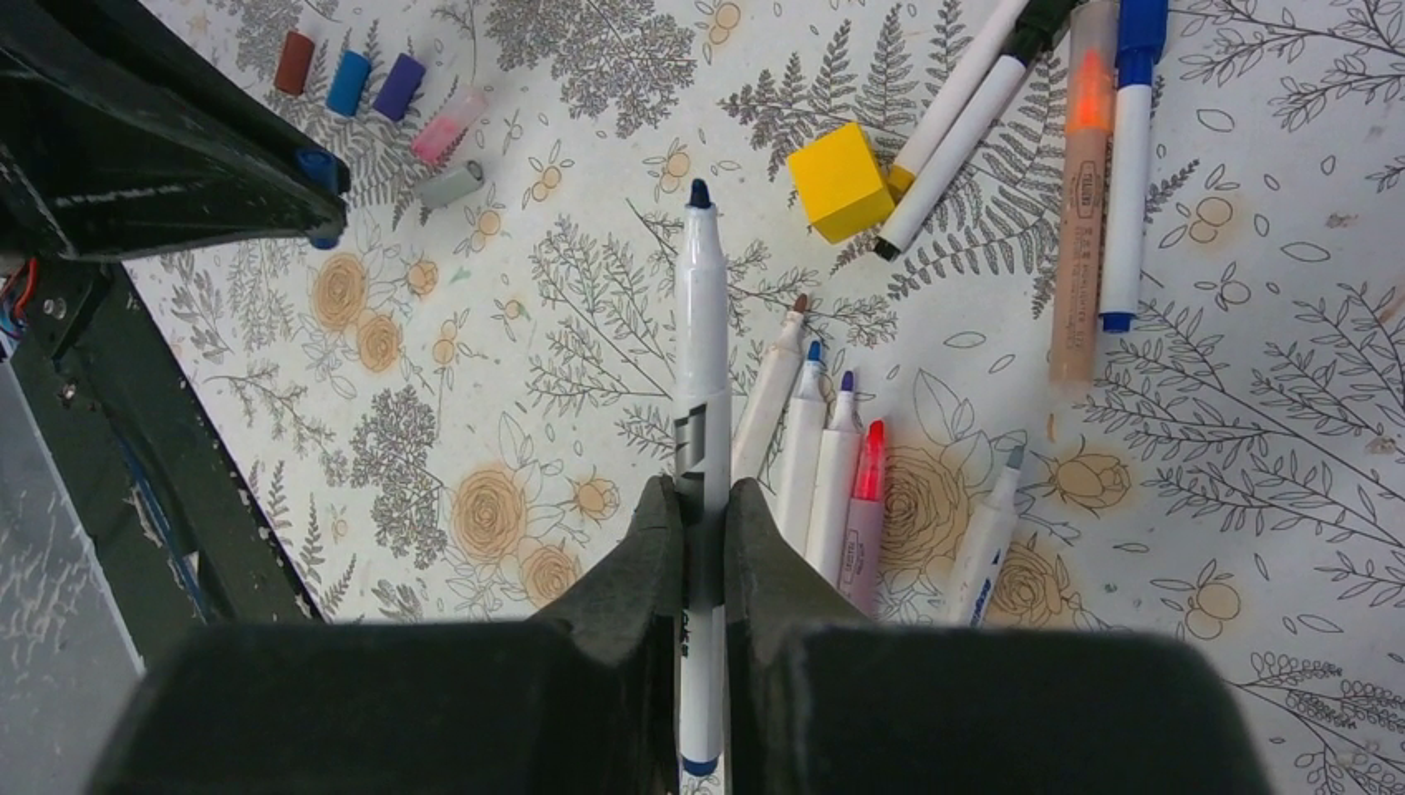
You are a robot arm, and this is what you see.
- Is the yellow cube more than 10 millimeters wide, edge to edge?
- yep
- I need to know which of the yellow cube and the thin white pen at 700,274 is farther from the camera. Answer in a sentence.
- That would be the yellow cube.
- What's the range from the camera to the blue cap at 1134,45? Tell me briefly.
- 204 millimeters.
